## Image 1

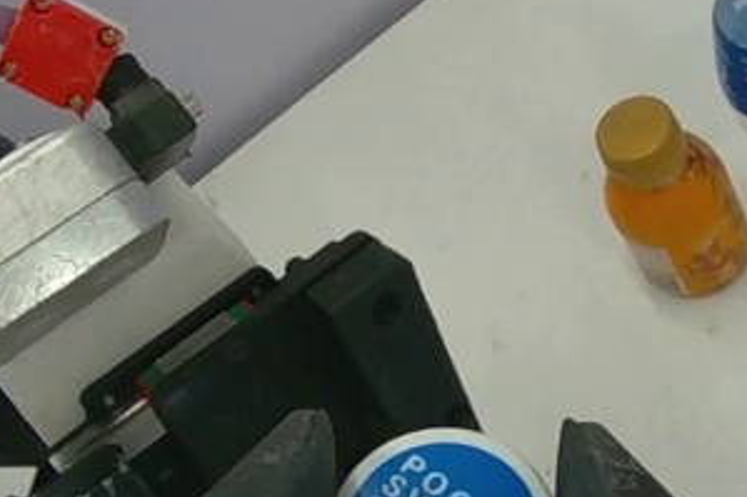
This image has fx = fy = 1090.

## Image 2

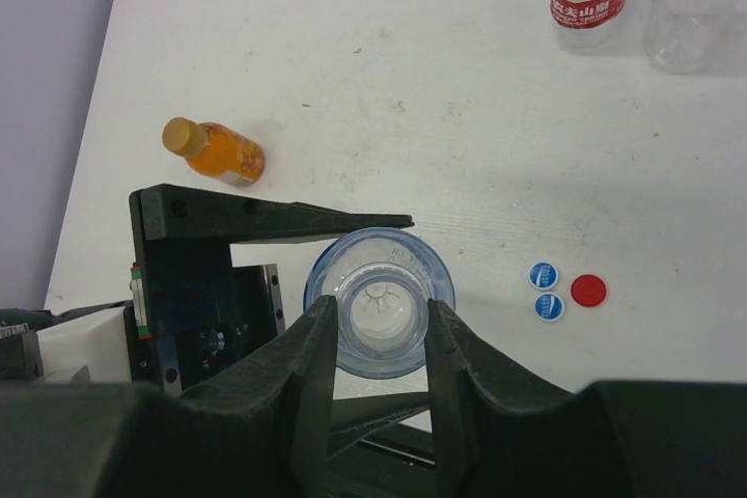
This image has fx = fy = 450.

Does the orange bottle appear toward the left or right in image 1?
right
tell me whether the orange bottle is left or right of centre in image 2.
left
